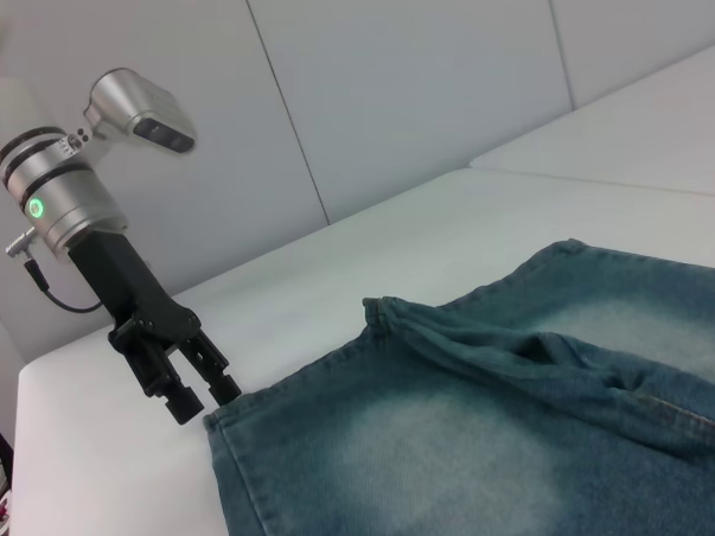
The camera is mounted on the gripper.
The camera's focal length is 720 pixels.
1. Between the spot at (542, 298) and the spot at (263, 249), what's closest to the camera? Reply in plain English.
Of the spot at (542, 298) and the spot at (263, 249), the camera is closer to the spot at (542, 298).
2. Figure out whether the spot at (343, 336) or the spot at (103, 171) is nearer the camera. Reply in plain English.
Of the spot at (103, 171) and the spot at (343, 336), the lower depth value goes to the spot at (343, 336).
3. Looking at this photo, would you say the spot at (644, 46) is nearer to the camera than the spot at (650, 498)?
no
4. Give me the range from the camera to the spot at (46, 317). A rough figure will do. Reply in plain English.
In camera coordinates, the spot at (46, 317) has a depth of 84 centimetres.
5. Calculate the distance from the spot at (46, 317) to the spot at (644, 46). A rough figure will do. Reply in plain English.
Measured in 3D, the distance from the spot at (46, 317) to the spot at (644, 46) is 87 centimetres.
